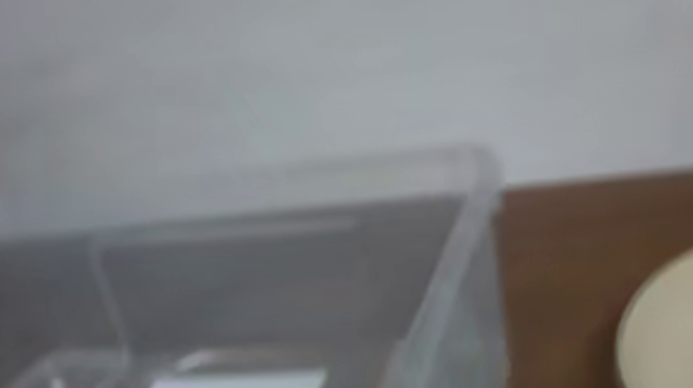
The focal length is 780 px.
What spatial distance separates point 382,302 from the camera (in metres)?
0.507

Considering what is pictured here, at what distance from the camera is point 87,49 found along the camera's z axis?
746 millimetres

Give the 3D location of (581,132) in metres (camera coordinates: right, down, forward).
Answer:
(0.200, -0.052, 0.639)

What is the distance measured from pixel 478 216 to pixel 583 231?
0.234 m

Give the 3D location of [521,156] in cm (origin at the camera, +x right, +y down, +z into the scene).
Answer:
(15.4, -3.2, 66.7)

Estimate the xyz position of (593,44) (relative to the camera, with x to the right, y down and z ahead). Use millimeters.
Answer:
(199, -121, 599)

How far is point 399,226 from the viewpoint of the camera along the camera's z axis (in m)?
0.474

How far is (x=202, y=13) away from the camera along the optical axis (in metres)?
0.694

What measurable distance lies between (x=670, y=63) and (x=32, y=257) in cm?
48.8

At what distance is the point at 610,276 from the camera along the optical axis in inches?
20.41

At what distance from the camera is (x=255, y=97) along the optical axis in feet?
2.362

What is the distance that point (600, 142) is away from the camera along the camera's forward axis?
25.08 inches

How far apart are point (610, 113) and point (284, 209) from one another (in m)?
0.296

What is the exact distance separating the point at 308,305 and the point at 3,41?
428 mm

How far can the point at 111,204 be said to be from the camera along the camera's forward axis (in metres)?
0.532

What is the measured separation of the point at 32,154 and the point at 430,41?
1.366 feet

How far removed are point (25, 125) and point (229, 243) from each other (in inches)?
14.91

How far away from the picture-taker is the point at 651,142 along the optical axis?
2.042 ft
